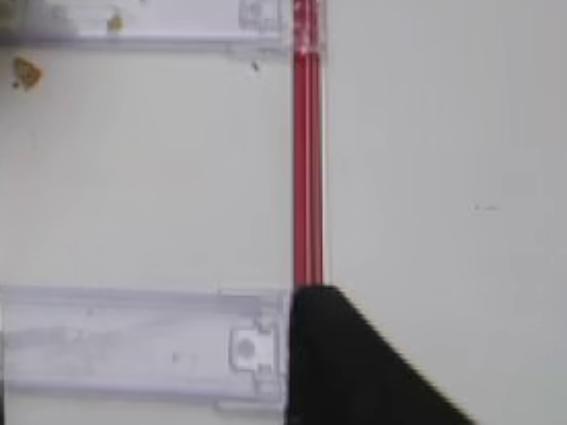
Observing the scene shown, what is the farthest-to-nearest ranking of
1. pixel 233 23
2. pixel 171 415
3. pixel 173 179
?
pixel 233 23
pixel 173 179
pixel 171 415

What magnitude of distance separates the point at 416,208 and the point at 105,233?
107 mm

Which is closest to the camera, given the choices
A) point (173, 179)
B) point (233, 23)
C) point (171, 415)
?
point (171, 415)

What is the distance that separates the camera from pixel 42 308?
0.34 m

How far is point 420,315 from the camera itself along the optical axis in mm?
341

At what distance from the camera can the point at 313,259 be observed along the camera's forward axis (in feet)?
1.13

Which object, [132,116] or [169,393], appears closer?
[169,393]

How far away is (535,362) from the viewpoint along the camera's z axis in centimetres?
33.7

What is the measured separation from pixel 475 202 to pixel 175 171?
0.10 meters

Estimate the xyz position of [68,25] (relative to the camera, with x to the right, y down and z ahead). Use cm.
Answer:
(-8.2, -7.2, 37.6)

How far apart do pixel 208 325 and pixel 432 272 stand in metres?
0.08

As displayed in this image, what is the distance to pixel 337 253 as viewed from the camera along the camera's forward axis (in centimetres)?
34.7

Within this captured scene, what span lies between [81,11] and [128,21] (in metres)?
0.02

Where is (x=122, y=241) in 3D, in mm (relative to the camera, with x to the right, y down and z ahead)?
(-55, 10, 345)

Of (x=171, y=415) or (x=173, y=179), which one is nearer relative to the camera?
(x=171, y=415)

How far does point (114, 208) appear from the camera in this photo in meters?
0.35

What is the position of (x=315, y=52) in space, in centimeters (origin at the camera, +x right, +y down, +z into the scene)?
(1.2, -6.0, 37.5)

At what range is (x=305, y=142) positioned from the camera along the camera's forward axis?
362 millimetres

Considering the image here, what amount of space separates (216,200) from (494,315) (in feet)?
0.32

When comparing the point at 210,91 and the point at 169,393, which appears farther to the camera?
the point at 210,91

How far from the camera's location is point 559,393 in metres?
0.33

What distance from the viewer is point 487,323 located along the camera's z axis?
0.34m

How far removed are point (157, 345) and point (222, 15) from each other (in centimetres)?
12.9
